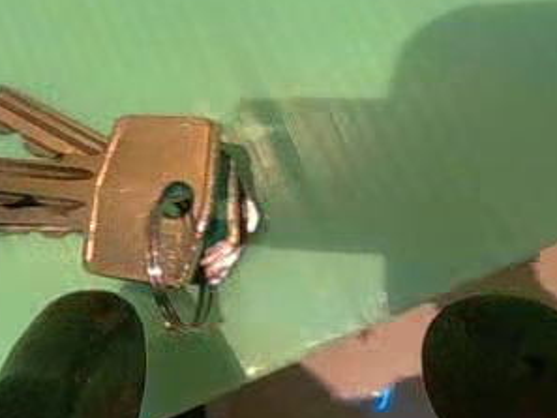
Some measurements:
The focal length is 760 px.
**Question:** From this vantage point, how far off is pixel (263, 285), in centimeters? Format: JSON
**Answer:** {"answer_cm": 12.0}

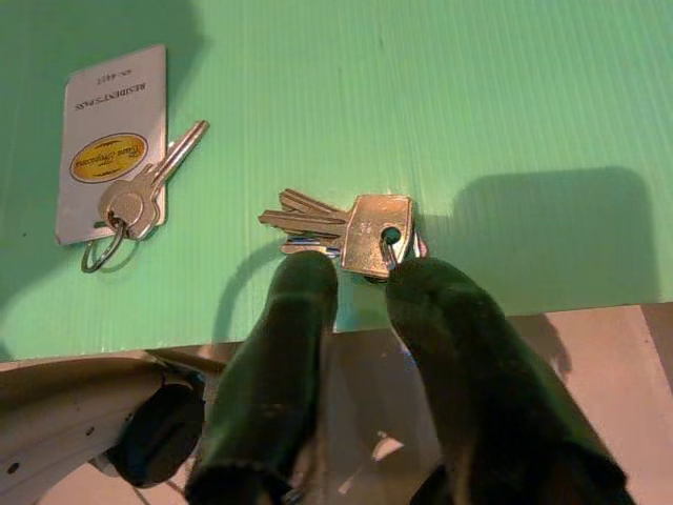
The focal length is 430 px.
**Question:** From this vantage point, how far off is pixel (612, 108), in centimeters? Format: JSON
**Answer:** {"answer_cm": 12.2}

